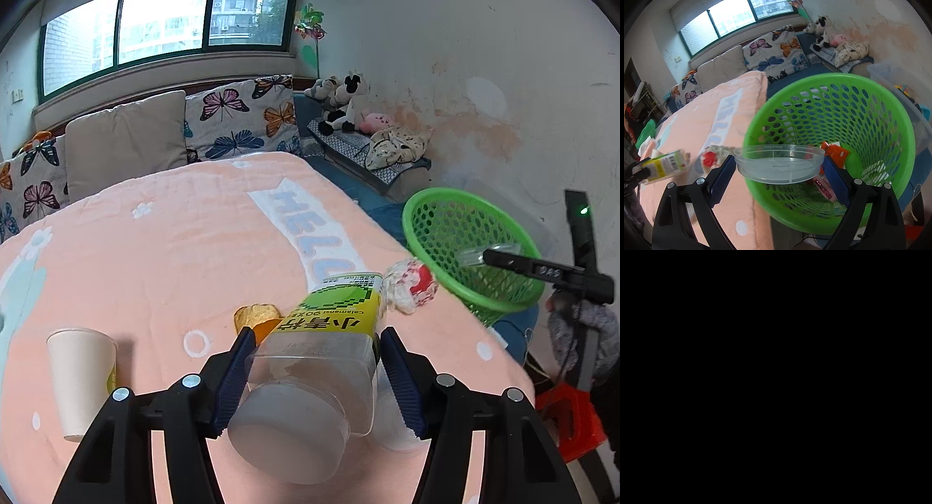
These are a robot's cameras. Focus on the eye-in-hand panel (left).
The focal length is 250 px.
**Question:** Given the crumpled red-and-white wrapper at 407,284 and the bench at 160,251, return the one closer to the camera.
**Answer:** The crumpled red-and-white wrapper.

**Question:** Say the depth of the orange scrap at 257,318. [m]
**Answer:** Close to 0.205 meters.

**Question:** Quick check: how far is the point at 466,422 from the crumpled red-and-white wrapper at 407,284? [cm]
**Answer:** Around 19.1 centimeters, point to point.

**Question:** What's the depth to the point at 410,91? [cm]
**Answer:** Estimated at 98.4 centimeters.

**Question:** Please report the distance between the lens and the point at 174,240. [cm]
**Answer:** 30.3 centimeters from the camera.

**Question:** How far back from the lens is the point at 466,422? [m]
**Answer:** Somewhere near 0.051 meters.

